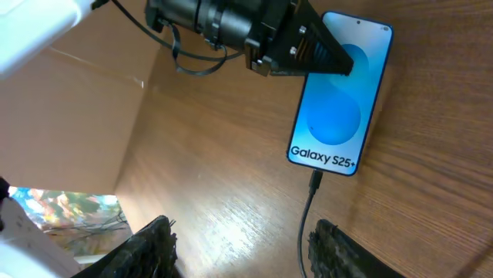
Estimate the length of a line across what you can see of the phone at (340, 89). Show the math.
Actual size ≈ 15.3 cm
Endpoints: (319, 169), (359, 18)
Apparent size = √((359 - 319)² + (169 - 18)²) = 156 px
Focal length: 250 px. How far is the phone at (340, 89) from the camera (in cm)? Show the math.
Depth = focal length × actual size / apparent size = 250 × 15.3 / 156 = 24.5 cm
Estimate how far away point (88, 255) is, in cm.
209.0
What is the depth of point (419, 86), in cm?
23.9
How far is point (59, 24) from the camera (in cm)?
17.9
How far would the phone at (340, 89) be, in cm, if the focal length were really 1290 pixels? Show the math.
Depth = focal length × actual size / apparent size = 1290 × 15.3 / 156 = 126.5 cm
